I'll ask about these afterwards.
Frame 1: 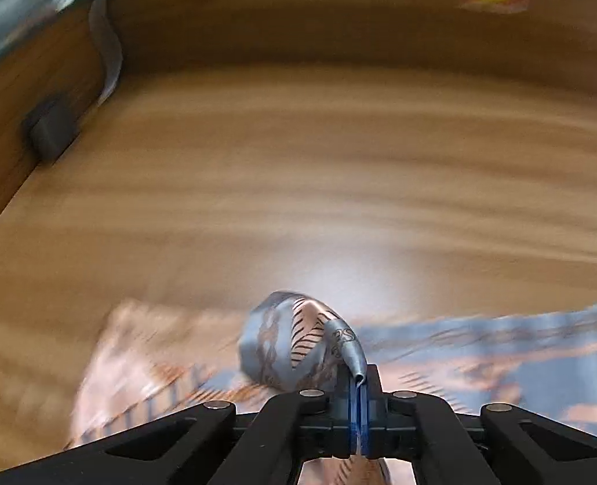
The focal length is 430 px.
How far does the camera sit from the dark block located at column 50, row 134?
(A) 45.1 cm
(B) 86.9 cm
A
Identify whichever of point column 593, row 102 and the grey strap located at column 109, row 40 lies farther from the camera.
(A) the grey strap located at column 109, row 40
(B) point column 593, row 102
A
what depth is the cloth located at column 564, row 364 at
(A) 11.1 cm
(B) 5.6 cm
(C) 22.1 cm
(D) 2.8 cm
C
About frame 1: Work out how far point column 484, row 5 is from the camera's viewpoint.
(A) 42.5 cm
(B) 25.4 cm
A
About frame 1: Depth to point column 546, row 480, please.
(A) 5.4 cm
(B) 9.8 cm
A
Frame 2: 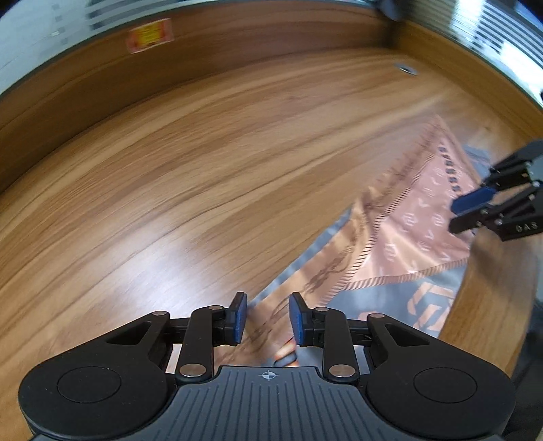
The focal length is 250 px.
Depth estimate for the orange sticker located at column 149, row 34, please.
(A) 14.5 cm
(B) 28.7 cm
B
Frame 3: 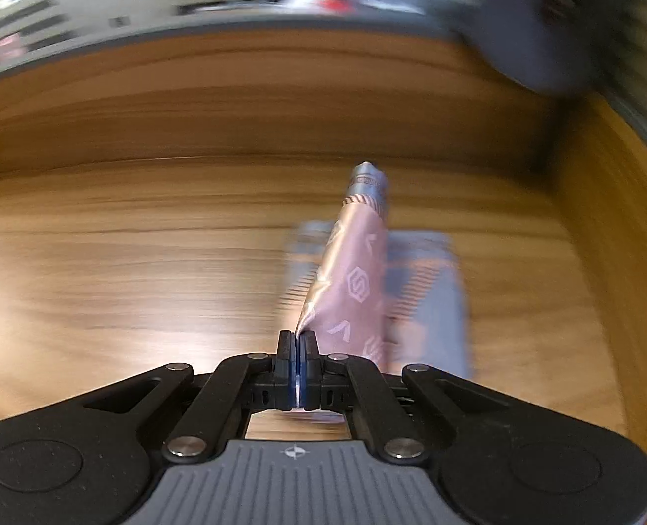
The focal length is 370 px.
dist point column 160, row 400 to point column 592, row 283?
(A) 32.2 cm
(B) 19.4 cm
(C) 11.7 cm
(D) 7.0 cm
A
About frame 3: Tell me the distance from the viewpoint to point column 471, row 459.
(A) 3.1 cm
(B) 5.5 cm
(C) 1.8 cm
B
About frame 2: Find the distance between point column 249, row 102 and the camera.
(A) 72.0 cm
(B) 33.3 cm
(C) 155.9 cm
B
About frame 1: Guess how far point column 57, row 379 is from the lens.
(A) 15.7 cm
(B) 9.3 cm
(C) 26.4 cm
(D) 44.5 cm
C
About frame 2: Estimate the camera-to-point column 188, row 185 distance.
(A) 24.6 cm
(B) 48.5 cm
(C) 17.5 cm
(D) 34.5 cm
A
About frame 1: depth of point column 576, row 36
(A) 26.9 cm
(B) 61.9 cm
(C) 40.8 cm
C
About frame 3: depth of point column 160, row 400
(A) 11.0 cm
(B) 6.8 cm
B
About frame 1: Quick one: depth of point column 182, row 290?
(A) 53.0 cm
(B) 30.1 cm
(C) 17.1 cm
B
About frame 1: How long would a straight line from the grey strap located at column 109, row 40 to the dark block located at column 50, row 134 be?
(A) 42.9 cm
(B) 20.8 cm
B
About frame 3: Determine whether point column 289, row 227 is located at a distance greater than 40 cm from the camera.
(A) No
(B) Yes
A
